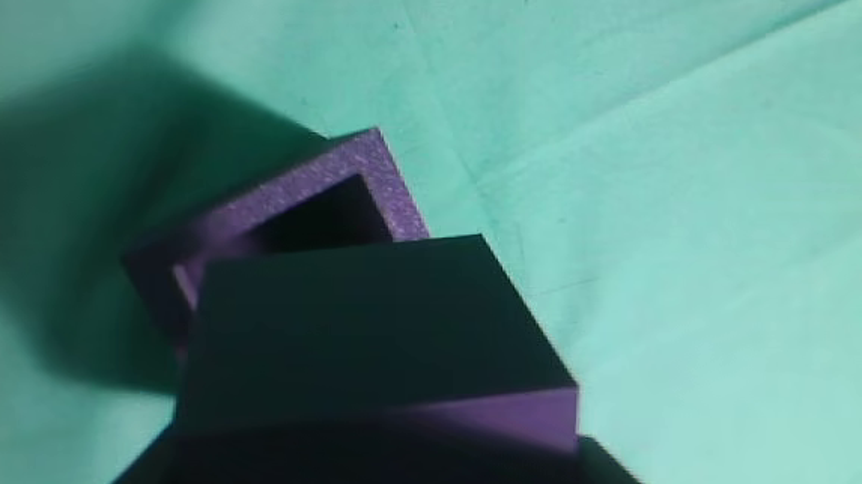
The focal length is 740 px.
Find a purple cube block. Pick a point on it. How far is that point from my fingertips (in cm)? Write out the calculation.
Where the fingertips would meet: at (376, 425), depth: about 12.1 cm
Purple cube block: at (345, 199), depth: about 22.8 cm
Forward = object depth - fingertip depth = 22.8 - 12.1 = 10.7 cm
Right of the fingertips: about -1.1 cm
Down from the fingertips: about -4.8 cm
Straight-line distance = sqrt(forward^2 + right^2 + down^2) = sqrt(10.7^2 + (-1.1)^2 + (-4.8)^2) = 11.8 cm
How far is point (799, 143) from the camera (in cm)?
34.4
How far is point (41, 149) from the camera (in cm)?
26.3
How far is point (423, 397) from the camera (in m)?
0.098
